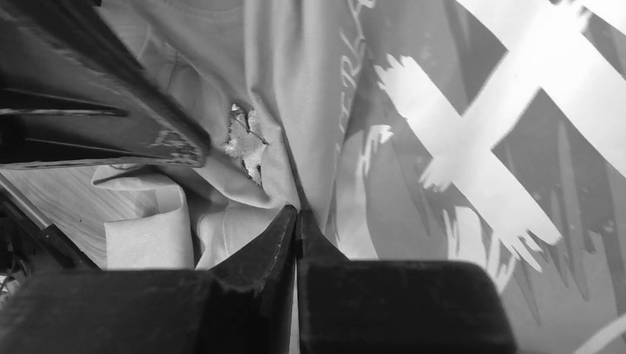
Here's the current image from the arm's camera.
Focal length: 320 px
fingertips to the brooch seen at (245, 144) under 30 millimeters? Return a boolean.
false
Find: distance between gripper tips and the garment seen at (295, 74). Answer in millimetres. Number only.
63
